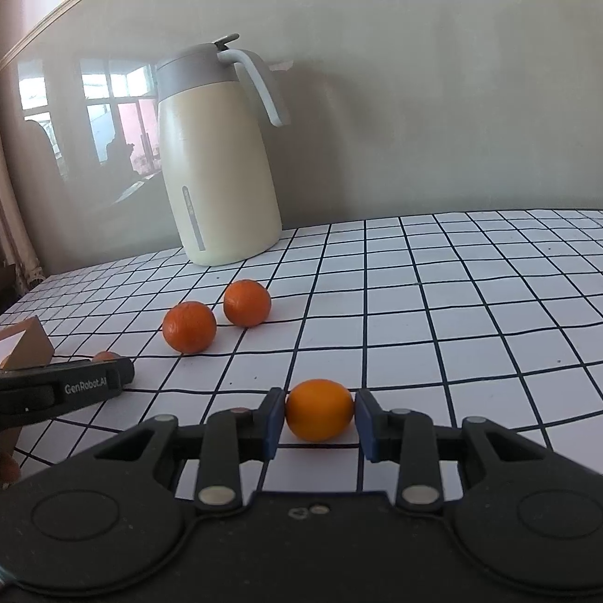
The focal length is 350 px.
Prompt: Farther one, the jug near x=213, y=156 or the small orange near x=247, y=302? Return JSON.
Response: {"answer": "jug"}

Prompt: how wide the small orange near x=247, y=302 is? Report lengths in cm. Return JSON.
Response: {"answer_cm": 4}

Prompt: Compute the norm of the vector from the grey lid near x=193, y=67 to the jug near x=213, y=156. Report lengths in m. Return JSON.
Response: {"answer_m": 0.11}

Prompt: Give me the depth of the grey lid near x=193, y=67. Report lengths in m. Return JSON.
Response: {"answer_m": 0.29}

